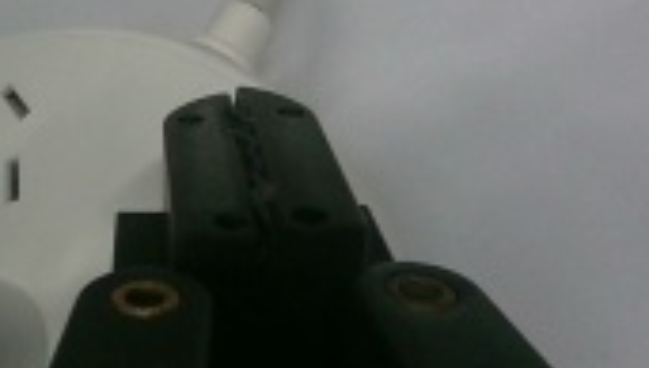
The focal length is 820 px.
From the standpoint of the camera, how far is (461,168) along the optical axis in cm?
14.0

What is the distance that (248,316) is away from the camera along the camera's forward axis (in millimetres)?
79

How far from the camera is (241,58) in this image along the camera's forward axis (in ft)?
0.433

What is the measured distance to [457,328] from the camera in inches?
2.88

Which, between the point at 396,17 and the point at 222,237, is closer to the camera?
the point at 222,237

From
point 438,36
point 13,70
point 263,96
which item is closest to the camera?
point 263,96

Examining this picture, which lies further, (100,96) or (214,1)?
(214,1)

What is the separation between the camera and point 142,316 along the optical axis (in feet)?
0.226

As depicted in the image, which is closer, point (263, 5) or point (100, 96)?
point (100, 96)

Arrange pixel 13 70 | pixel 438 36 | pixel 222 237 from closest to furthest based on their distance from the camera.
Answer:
pixel 222 237
pixel 13 70
pixel 438 36

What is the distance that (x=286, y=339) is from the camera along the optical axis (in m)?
0.080

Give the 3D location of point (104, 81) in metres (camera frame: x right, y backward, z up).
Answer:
(-0.034, -0.124, 0.016)

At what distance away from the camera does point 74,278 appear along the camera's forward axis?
4.30 inches

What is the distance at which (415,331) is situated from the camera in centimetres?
7.2

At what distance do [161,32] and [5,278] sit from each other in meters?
0.069

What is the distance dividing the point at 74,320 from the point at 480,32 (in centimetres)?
10.3

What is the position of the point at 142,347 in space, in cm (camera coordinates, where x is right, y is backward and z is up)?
(-1.5, -6.5, -1.3)

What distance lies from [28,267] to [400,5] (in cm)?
8.3

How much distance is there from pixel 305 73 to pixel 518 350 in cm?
9.1

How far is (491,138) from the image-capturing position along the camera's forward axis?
142 millimetres

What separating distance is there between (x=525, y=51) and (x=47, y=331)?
9.2cm

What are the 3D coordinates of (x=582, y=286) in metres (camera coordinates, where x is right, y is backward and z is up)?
(0.036, -0.130, -0.015)
